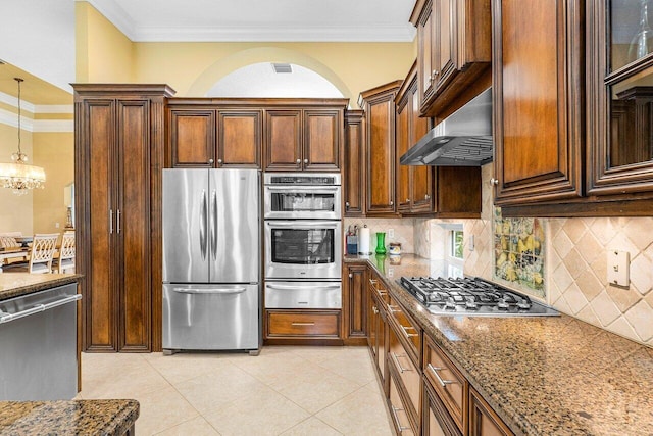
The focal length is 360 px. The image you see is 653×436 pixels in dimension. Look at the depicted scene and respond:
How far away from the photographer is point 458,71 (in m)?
1.58

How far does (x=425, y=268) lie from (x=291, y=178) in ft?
5.12

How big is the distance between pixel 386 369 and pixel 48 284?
7.33 ft

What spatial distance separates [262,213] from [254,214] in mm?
149

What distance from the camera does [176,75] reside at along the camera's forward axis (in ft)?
13.4

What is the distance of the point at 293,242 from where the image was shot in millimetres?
3547

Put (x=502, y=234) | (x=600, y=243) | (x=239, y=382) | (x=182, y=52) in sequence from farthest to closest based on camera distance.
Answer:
(x=182, y=52) > (x=239, y=382) > (x=502, y=234) > (x=600, y=243)

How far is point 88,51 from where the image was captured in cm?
347

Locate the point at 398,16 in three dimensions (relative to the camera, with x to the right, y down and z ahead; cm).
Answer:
(76, -212, 380)

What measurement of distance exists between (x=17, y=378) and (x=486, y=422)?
2.59 meters

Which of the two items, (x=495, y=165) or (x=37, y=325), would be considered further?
(x=37, y=325)

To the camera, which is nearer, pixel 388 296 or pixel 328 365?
pixel 388 296

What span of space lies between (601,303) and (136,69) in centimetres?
465

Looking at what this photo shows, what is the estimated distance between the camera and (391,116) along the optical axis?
133 inches

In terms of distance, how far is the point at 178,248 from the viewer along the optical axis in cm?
340

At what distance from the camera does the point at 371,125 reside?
11.7 feet

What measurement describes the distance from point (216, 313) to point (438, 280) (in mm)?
2193

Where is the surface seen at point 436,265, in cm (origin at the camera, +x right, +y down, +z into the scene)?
(91, 40, 299)

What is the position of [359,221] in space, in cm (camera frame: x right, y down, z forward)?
(37, 3, 396)

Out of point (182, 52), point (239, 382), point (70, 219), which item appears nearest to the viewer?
point (239, 382)

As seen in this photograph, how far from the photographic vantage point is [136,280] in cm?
343

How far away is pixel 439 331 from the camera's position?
1.26 metres
